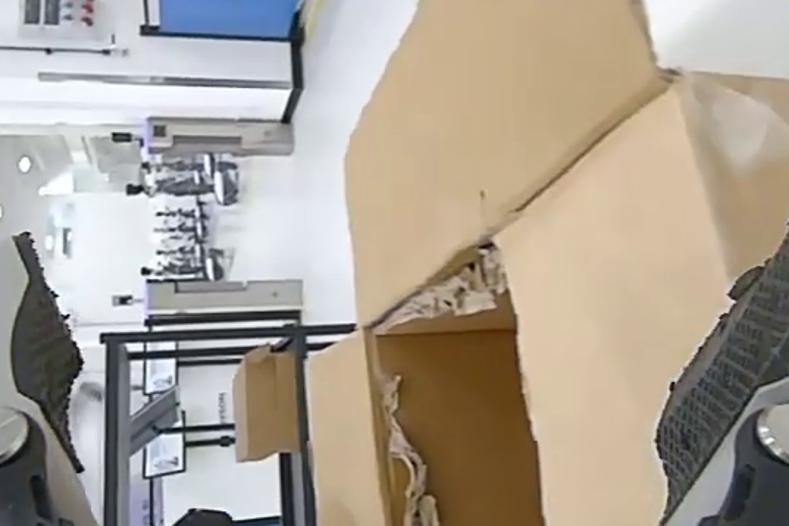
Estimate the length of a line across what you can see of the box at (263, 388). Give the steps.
Physical size ≈ 22.4 cm
Opposite edges: (261, 347), (267, 456)
Size in the image = sqrt((267 - 261)^2 + (456 - 347)^2) = 109 px
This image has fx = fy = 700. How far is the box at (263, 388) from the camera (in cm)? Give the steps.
Depth = focal length * physical size / size in the image = 700 * 22.4 / 109 = 143.9 cm
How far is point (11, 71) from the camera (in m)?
3.832
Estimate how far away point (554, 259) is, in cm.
21.5
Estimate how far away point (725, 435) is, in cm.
7.7
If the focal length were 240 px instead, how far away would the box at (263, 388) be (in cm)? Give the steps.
Depth = focal length * physical size / size in the image = 240 * 22.4 / 109 = 49.3 cm
